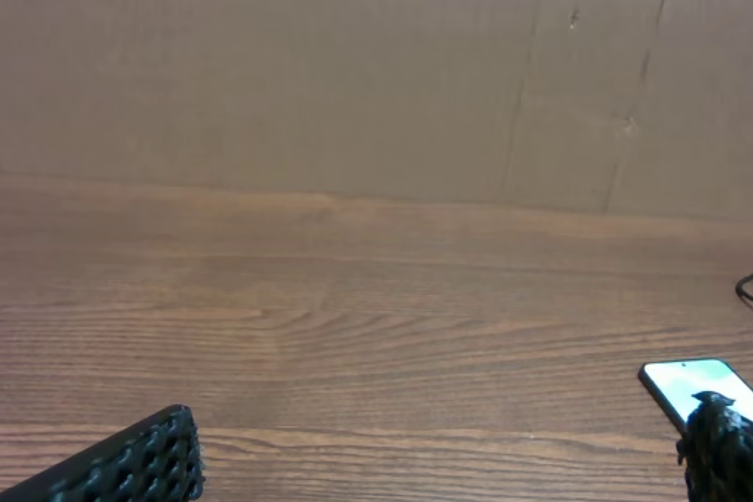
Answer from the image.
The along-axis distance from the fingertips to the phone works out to 20.8 cm.
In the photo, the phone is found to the right of the gripper.
